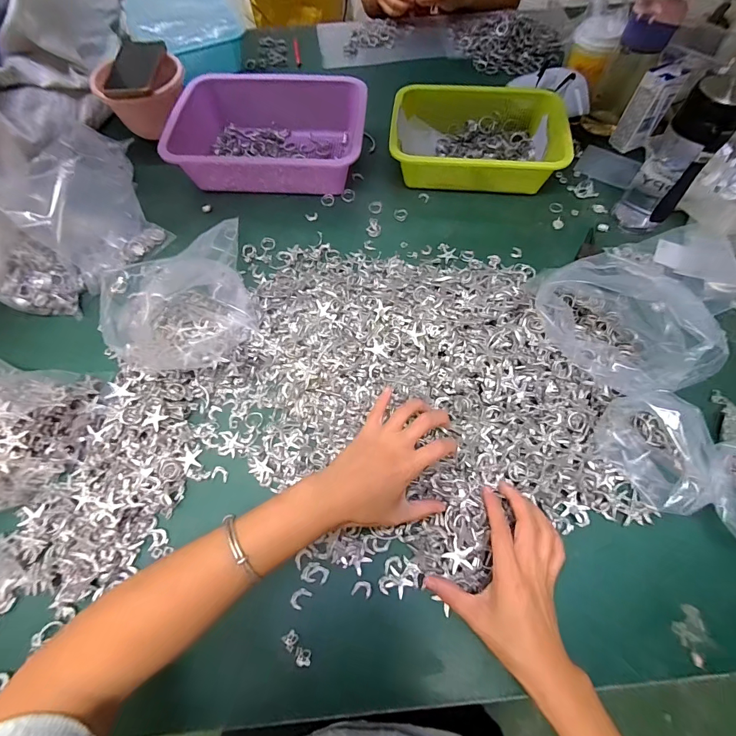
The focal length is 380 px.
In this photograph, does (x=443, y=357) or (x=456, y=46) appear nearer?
(x=443, y=357)

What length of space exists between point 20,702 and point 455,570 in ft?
1.031

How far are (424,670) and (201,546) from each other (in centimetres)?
22.5

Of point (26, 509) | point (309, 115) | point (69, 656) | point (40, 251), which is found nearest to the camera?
point (69, 656)

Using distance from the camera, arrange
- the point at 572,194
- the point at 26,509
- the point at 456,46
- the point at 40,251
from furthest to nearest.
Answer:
the point at 456,46 → the point at 572,194 → the point at 40,251 → the point at 26,509

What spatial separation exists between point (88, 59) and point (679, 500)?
1.066 meters

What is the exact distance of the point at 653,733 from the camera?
83.1 centimetres

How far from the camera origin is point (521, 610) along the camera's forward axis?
0.310 meters

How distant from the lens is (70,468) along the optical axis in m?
0.415

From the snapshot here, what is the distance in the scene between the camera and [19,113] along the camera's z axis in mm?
574

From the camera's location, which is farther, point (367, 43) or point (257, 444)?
point (367, 43)

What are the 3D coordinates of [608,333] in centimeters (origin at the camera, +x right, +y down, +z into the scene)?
(30.0, -4.3, 46.8)

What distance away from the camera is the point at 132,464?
41.0 centimetres

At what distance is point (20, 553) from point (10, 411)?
142 mm

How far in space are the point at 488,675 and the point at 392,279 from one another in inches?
17.19

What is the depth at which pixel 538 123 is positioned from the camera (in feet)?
2.074

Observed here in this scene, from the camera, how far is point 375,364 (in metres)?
0.435

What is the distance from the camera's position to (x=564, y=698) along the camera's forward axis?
0.934 ft

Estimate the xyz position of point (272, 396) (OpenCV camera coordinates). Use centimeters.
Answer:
(-11.6, 3.5, 45.6)

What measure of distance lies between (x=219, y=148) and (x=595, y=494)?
764 mm

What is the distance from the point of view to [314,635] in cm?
34.9

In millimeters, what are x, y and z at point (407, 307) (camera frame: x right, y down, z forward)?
(49, -76, 466)
